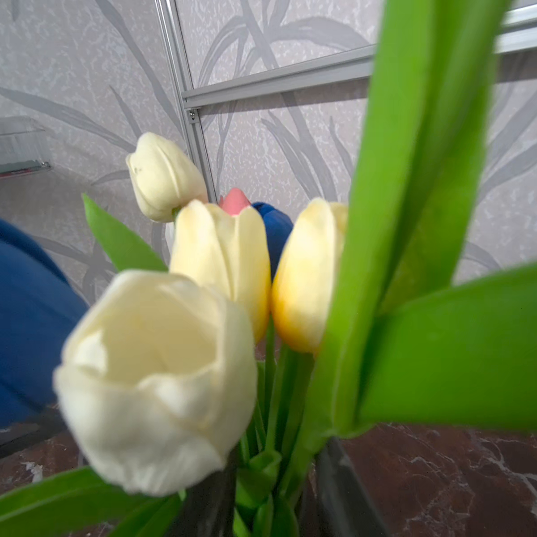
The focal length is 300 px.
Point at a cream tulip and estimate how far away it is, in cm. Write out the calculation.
Position in the image: (168, 183)
Edge pixels: (133, 190), (189, 159)
Size in pixels = √((189 - 133)² + (190 - 159)²) = 64 px
True size ≈ 3.1 cm
Depth = focal length × true size / size in pixels = 300 × 3.1 / 64 = 14.5 cm
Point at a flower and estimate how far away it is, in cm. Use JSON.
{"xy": [305, 280], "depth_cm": 8.2}
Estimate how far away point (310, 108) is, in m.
0.48
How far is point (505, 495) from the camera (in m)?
0.30
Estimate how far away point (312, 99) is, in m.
0.47
